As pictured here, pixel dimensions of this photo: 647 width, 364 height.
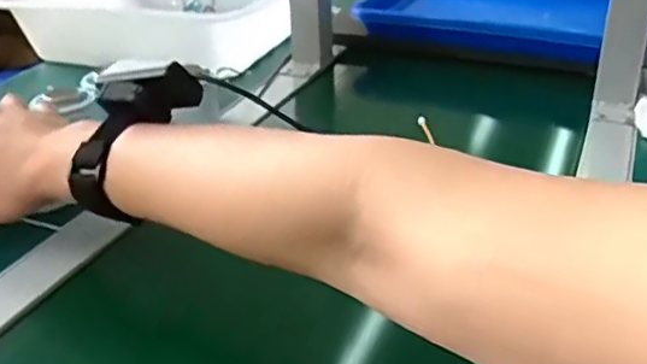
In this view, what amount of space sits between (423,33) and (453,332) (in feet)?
1.867

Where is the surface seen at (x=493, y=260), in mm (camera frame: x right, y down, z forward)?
(63, 29, 254)

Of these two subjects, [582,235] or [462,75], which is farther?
[462,75]

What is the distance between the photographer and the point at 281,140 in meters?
0.338

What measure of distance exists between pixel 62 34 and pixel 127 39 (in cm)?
8.1

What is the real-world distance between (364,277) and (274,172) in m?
0.066

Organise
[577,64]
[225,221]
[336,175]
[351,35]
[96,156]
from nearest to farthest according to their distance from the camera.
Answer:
[336,175], [225,221], [96,156], [577,64], [351,35]

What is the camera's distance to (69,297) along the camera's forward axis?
513 mm

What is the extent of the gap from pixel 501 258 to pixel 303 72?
21.84 inches

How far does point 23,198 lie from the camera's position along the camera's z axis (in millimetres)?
445

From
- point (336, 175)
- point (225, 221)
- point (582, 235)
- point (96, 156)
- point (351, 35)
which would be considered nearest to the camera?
point (582, 235)

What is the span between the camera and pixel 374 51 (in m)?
0.843

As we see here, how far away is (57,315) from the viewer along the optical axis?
0.512m

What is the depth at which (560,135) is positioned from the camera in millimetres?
773

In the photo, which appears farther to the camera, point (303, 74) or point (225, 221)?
point (303, 74)

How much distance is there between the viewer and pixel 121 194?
39.7cm

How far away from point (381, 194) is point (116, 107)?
7.98 inches

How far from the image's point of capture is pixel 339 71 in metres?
0.875

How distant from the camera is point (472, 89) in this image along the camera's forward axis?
0.834 m

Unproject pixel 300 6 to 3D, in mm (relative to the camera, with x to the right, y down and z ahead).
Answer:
(-26, -198, 768)

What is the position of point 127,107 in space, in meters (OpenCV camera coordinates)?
(-0.119, -0.045, 0.413)

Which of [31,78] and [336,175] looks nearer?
[336,175]

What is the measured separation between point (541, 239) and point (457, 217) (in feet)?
0.117
